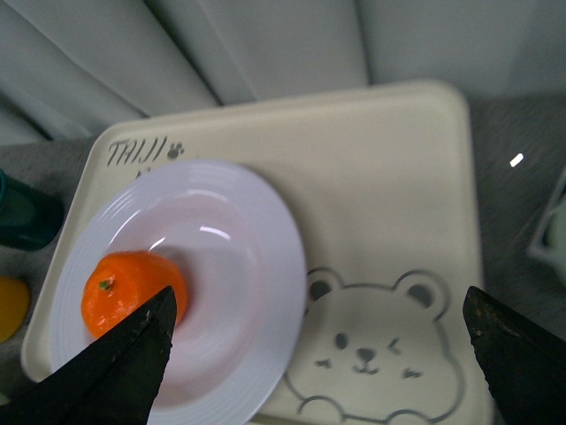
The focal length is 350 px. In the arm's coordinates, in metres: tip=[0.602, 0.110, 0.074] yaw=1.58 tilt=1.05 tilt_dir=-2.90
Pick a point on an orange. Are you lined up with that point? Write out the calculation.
Orange: pixel (119, 287)
Where the gripper would land if lowered straight down: (380, 355)
Gap right in the image ≈ -0.165 m
Gap up in the image ≈ 0.042 m
Image right, in the arm's axes = (cos(yaw), sin(yaw)) = (cos(1.58), sin(1.58)) = (-0.009, 1.000)
Image up, in the arm's axes = (-sin(yaw), cos(yaw)) = (-1.000, -0.009)
Move = gap right × image right + gap up × image up = -0.165 × (-0.009, 1.000) + 0.042 × (-1.000, -0.009) = (-0.041, -0.165) m
Target = tip + move = (0.602, 0.110) + (-0.041, -0.165) = (0.561, -0.055) m
Distance to move = √((-0.041)² + (-0.165)²) = 0.170 m
Lined up (within 0.02 m)? 0.170 ≥ 0.02, so no
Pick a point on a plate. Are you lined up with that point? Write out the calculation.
Plate: pixel (257, 266)
Where the gripper would land if lowered straight down: (380, 355)
Gap right in the image ≈ -0.087 m
Gap up in the image ≈ 0.068 m
Image right, in the arm's axes = (cos(yaw), sin(yaw)) = (cos(1.58), sin(1.58)) = (-0.009, 1.000)
Image up, in the arm's axes = (-sin(yaw), cos(yaw)) = (-1.000, -0.009)
Move = gap right × image right + gap up × image up = -0.087 × (-0.009, 1.000) + 0.068 × (-1.000, -0.009) = (-0.067, -0.088) m
Target = tip + move = (0.602, 0.110) + (-0.067, -0.088) = (0.535, 0.022) m
Distance to move = √((-0.067)² + (-0.088)²) = 0.111 m
Lined up (within 0.02 m)? 0.111 ≥ 0.02, so no
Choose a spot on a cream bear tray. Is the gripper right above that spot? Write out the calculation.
Cream bear tray: pixel (389, 177)
Where the gripper would land if lowered straight down: (380, 355)
Gap right in the image ≈ 0.023 m
Gap up in the image ≈ 0.130 m
Image right, in the arm's axes = (cos(yaw), sin(yaw)) = (cos(1.58), sin(1.58)) = (-0.009, 1.000)
Image up, in the arm's axes = (-sin(yaw), cos(yaw)) = (-1.000, -0.009)
Move = gap right × image right + gap up × image up = 0.023 × (-0.009, 1.000) + 0.130 × (-1.000, -0.009) = (-0.130, 0.022) m
Target = tip + move = (0.602, 0.110) + (-0.130, 0.022) = (0.472, 0.132) m
Distance to move = √((-0.130)² + 0.022²) = 0.132 m
Lined up (within 0.02 m)? 0.132 ≥ 0.02, so no
